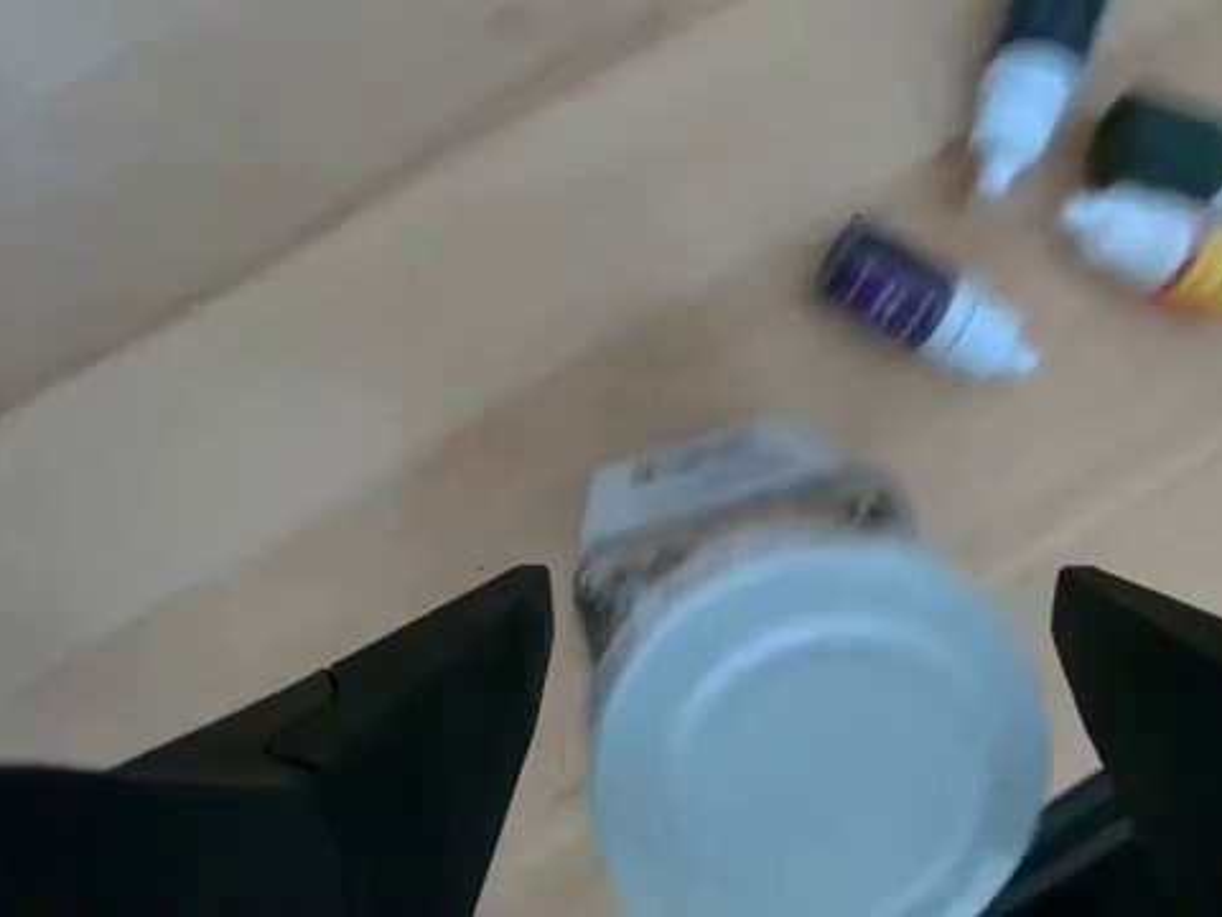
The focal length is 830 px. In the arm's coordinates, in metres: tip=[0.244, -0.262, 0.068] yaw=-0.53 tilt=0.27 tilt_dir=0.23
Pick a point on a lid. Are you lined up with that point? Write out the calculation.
Lid: pixel (815, 727)
Where the gripper would land: (811, 610)
Error right in the picture: about -0.007 m
Error up in the picture: about -0.002 m
Picture right, in the arm's axes = (cos(yaw), sin(yaw)) = (cos(-0.53), sin(-0.53)) = (0.863, -0.506)
Picture up, in the arm's axes = (-sin(yaw), cos(yaw)) = (0.506, 0.863)
Move = error right * picture right + error up * picture up = -0.007 * (0.863, -0.506) + (-0.002) * (0.506, 0.863) = (-0.007, 0.002) m
New position = tip + move = (0.244, -0.262) + (-0.007, 0.002) = (0.237, -0.260) m
Distance to move = sqrt((-0.007)^2 + 0.002^2) = 0.007 m
Lined up (within 0.02 m)? 0.007 < 0.02, so yes
